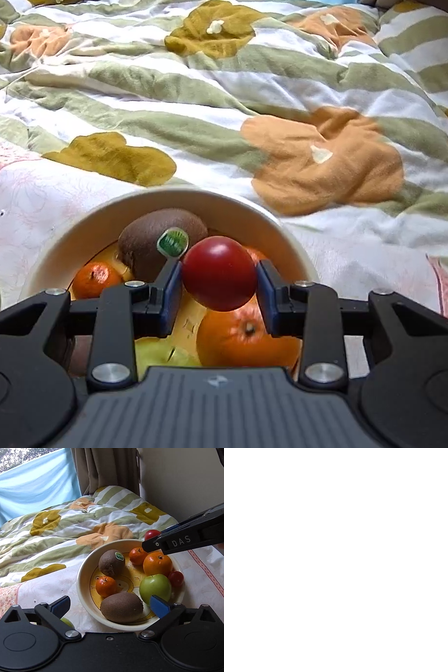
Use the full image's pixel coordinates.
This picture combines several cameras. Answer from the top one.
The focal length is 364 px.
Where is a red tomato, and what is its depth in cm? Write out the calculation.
Pixel: (219, 279)
Opposite edges: (193, 245), (248, 302)
Apparent size = √((248 − 193)² + (302 − 245)²) = 79 px
Real size ≈ 3.0 cm
Distance from the camera = focal length × real size ÷ apparent size = 364 × 3.0 ÷ 79 = 13.8 cm
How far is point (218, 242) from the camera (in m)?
0.141
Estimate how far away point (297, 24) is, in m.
0.891
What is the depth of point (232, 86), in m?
0.729
